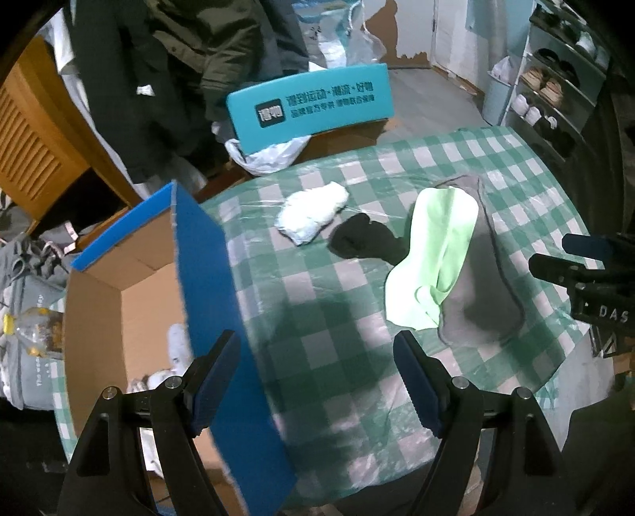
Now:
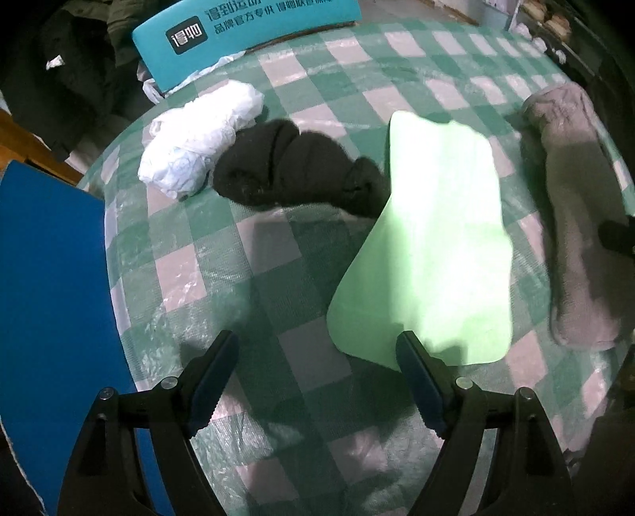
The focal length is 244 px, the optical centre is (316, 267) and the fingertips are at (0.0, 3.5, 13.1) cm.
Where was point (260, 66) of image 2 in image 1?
[339, 167]
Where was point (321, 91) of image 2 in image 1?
[375, 191]
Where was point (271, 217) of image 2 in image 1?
[352, 262]
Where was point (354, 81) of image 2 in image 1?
[394, 186]
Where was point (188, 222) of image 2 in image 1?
[303, 258]
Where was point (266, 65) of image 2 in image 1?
[343, 167]
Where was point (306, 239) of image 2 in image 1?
[369, 275]
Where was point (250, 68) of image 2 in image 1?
[333, 167]
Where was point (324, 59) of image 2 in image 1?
[377, 168]
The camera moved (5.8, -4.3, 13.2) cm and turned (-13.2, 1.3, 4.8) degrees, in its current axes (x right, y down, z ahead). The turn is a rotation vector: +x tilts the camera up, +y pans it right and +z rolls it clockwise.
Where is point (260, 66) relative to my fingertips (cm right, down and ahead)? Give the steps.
Match in image 1: (339, 167)
Lens distortion: too large to triangulate
Depth by eye: about 15.1 cm
Right of the camera: about -4.8 cm
Down from the camera: about -17.3 cm
From the fingertips = (right, down, depth) - fingertips = (-4.8, -17.3, 15.1) - (0.0, 3.5, 13.1) = (-4.8, -20.8, 2.0) cm
Would closing now pinch that exact spot? no
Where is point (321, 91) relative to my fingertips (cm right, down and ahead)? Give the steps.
Match in image 1: (375, 191)
Lens distortion: too large to triangulate
Depth by eye: about 15.0 cm
Right of the camera: about 0.4 cm
Down from the camera: about -13.5 cm
From the fingertips = (right, down, depth) - fingertips = (0.4, -13.5, 15.0) - (0.0, 3.5, 13.1) = (0.4, -17.0, 1.9) cm
Would closing now pinch that exact spot? no
